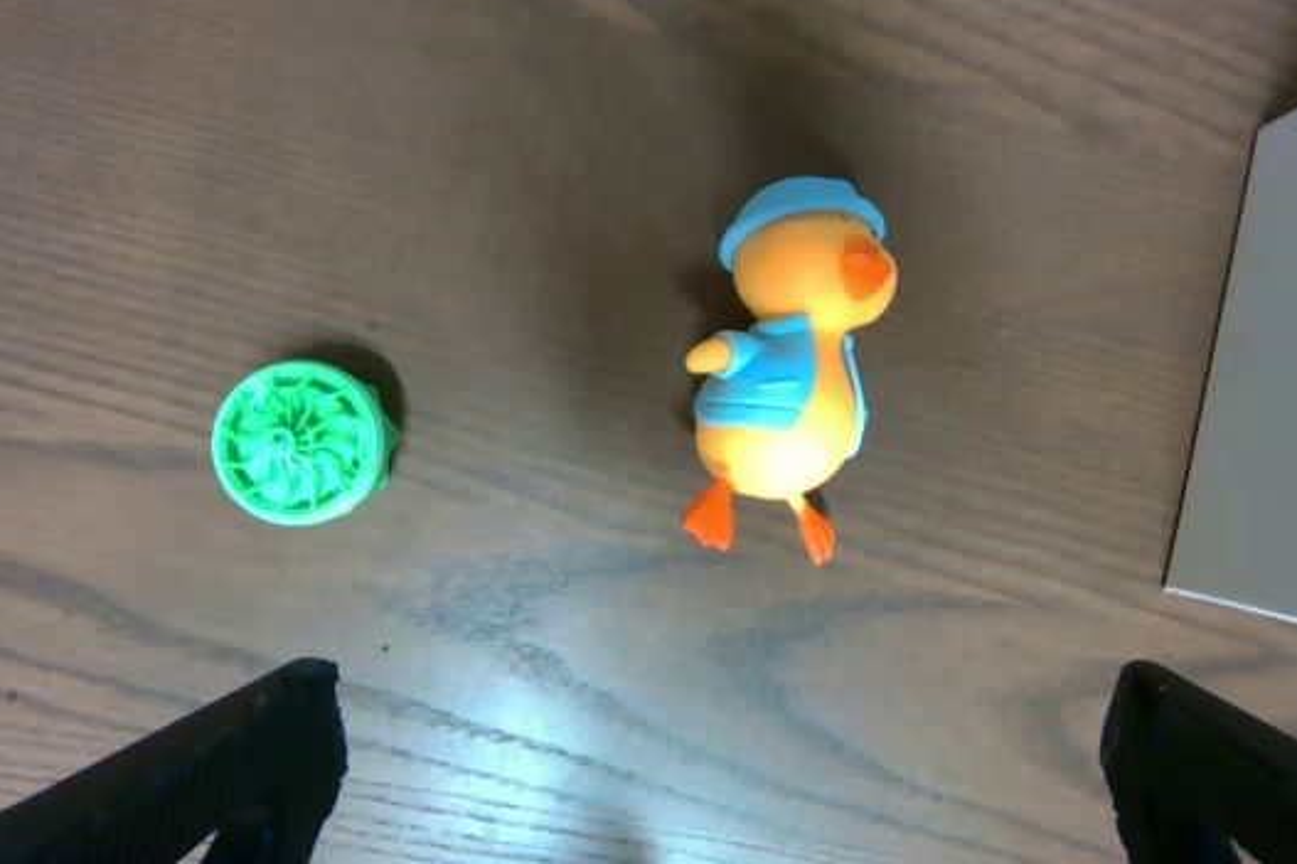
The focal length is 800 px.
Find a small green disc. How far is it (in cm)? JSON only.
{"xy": [303, 432], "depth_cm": 24.9}
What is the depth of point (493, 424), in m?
0.280
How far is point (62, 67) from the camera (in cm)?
27.2
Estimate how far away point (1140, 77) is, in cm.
31.1
